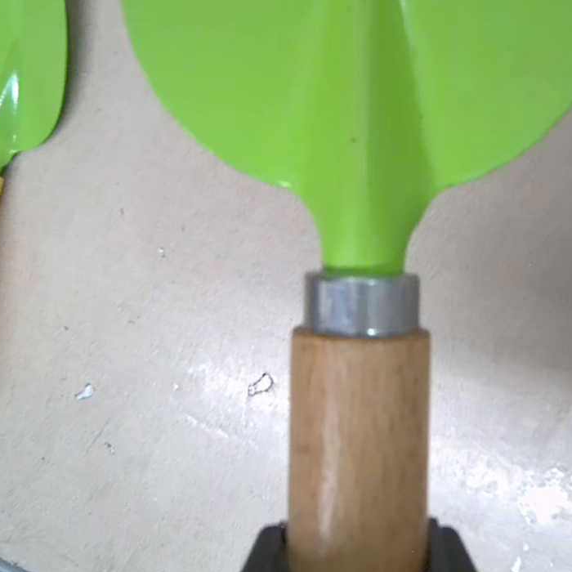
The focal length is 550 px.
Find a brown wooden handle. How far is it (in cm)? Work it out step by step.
Position in the image: (358, 382)
Opposite edges: (286, 536), (426, 538)
Size in pixels = √((426 − 286)² + (538 − 536)²) = 140 px
Actual size ≈ 2.0 cm
Depth = focal length × actual size ÷ size in pixels = 550 × 2.0 ÷ 140 = 7.9 cm
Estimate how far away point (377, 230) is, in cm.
8.2
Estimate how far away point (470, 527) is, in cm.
19.2
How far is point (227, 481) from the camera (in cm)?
21.7
